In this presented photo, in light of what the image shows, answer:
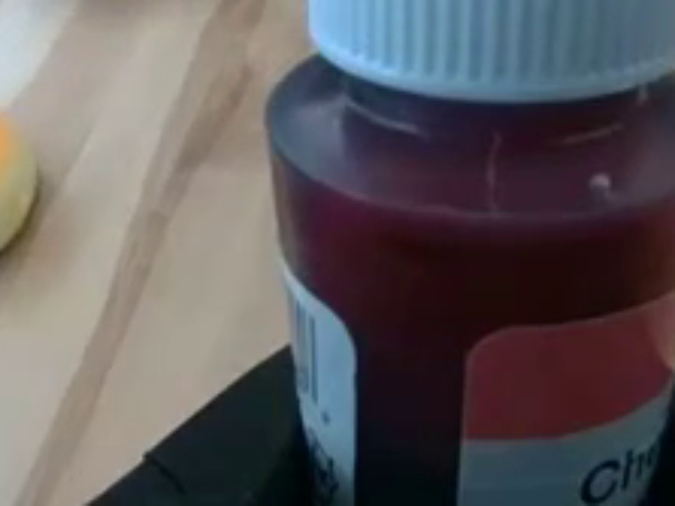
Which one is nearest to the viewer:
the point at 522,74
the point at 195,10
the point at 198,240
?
the point at 522,74

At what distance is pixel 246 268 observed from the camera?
34.9 centimetres

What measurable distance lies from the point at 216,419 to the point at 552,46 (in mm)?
42

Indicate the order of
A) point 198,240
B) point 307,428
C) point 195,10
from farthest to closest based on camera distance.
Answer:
1. point 195,10
2. point 198,240
3. point 307,428

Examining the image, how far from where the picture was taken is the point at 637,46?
0.199 feet

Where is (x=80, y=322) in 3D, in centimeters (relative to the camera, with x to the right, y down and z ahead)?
(-9.1, 2.4, 35.2)

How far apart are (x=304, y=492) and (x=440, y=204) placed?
3.2cm

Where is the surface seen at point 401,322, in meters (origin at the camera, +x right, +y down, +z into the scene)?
(0.004, 0.005, 0.068)

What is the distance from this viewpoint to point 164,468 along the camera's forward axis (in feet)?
0.242

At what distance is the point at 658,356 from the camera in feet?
0.235

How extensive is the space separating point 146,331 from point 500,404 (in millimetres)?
286

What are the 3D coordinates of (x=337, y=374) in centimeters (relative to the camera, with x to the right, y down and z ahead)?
(0.0, 0.9, 7.4)

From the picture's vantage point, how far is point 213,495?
6.9 cm

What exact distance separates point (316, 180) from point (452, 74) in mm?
12

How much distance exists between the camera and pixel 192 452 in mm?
76

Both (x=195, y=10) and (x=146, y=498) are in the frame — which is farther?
(x=195, y=10)

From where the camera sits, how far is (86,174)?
396 millimetres

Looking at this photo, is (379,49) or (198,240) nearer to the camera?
(379,49)

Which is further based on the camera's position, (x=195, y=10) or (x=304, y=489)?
(x=195, y=10)

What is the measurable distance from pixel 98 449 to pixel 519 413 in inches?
10.72

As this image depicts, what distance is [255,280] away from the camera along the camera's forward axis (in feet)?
1.134

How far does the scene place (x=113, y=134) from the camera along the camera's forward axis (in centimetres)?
40.5
